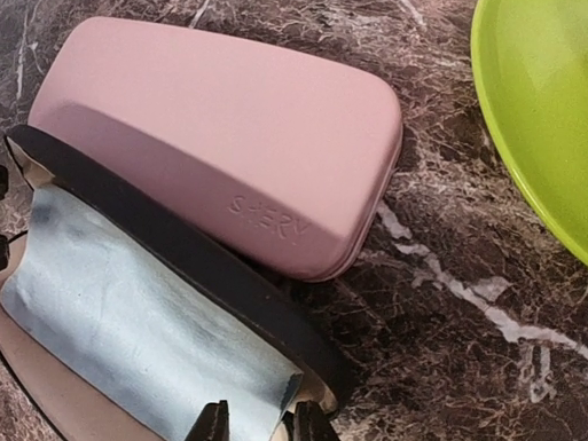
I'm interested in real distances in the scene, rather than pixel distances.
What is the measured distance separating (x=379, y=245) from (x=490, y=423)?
0.08 metres

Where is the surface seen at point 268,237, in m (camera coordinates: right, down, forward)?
(-0.007, 0.005, 0.114)

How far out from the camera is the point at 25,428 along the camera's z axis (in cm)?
16.2

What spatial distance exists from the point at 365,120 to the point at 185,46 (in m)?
0.07

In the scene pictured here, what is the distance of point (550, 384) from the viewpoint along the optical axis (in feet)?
0.37

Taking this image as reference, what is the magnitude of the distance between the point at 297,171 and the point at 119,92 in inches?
3.19

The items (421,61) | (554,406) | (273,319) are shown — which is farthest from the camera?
(421,61)

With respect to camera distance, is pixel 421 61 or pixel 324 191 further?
pixel 421 61

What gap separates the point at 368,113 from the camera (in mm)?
114

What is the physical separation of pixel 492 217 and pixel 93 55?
17.5 centimetres

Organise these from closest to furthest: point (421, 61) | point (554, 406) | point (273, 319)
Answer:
point (273, 319), point (554, 406), point (421, 61)

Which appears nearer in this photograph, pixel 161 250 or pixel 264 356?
pixel 161 250

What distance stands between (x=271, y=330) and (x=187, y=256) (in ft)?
0.09

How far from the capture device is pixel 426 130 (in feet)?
0.46

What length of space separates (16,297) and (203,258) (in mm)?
123

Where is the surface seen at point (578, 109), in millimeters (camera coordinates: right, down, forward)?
(110, -42, 121)

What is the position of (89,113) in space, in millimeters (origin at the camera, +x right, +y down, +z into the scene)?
(-82, -44, 141)

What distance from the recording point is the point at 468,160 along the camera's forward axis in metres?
0.13

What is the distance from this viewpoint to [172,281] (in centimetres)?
12.6

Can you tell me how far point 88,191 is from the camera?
98 mm

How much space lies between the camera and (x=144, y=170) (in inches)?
5.04

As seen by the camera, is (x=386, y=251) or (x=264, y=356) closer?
(x=264, y=356)

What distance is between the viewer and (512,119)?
11.8 cm
